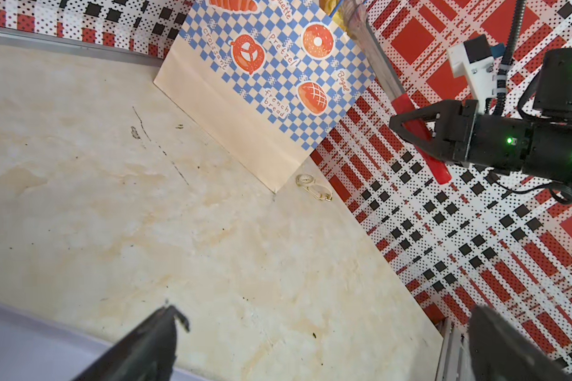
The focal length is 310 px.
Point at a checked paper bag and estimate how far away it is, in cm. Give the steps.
Pixel: (267, 70)
Opposite edges: (197, 0), (337, 123)
Size in the image = sqrt((337 - 197)^2 + (123 - 0)^2) = 186 px
True size: about 27.1 cm
Distance from the camera = focal length * true size / size in the image = 310 * 27.1 / 186 = 45.2 cm
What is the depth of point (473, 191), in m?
0.640
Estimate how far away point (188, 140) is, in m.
0.495
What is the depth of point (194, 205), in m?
0.423
